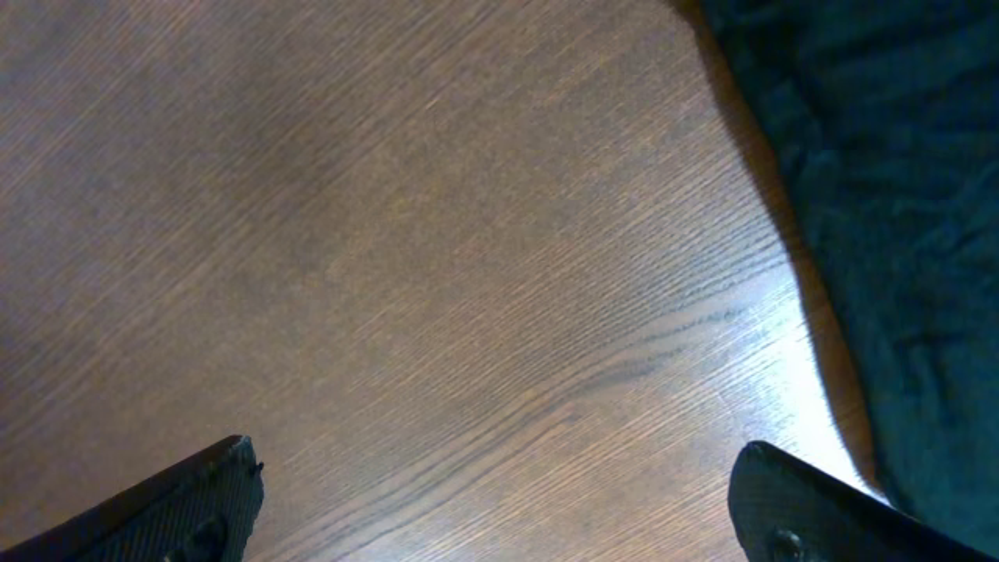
How far is the dark garment at <868, 72> displaced sideways from the gripper fingers, in m? Round it.
Answer:
Right by 0.15 m.
